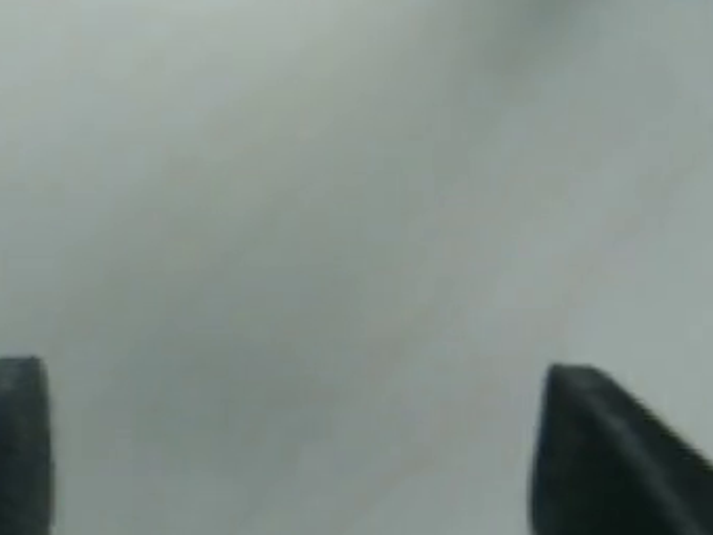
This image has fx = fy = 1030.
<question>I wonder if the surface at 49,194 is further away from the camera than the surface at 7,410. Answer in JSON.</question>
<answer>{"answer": true}</answer>
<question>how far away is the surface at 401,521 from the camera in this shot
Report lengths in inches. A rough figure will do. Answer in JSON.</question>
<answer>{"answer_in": 13}</answer>
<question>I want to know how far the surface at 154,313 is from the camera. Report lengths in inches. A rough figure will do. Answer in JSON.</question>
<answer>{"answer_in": 11}</answer>
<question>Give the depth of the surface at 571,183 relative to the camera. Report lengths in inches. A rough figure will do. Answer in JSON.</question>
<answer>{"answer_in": 14}</answer>
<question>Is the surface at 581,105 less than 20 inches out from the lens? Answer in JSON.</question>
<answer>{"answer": true}</answer>
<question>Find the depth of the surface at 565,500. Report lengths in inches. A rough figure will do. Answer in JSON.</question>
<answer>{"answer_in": 4}</answer>
